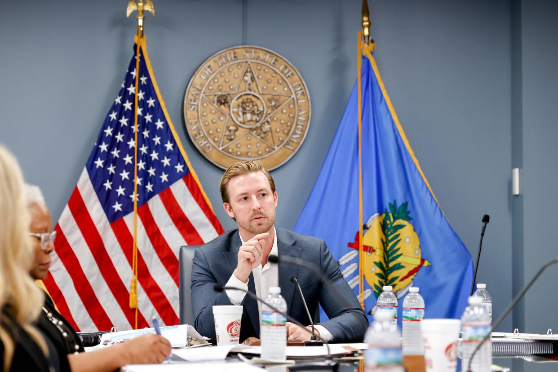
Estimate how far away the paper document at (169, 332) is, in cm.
618.4
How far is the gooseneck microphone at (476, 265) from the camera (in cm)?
654.6
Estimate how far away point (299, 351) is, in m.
5.820
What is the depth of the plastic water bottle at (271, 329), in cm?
572.3
